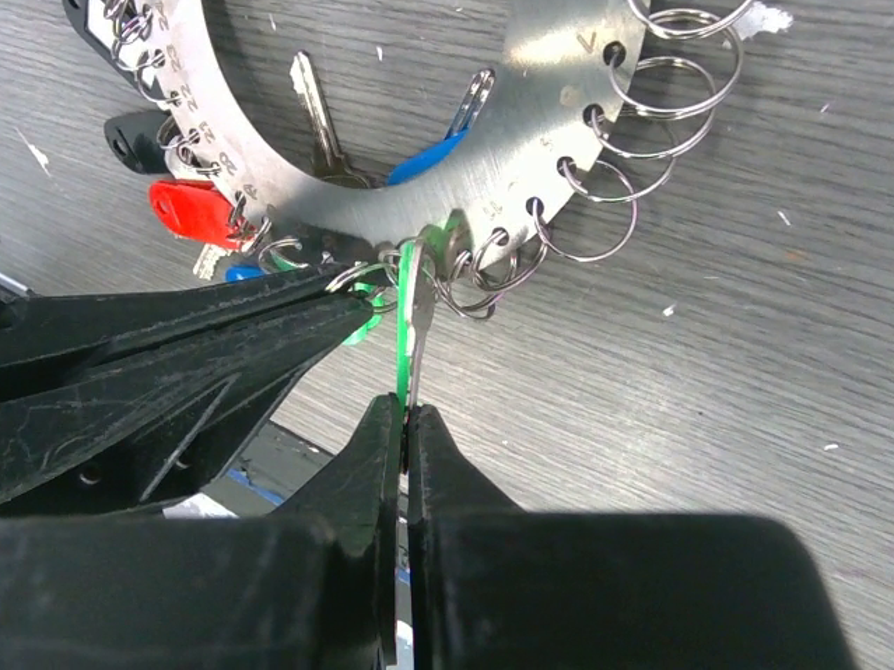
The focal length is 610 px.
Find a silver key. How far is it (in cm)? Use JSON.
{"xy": [333, 172], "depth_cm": 17.5}
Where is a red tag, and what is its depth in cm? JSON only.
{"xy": [189, 207], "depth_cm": 21.4}
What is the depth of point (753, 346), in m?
0.138
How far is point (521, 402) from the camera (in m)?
0.189
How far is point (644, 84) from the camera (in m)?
0.121
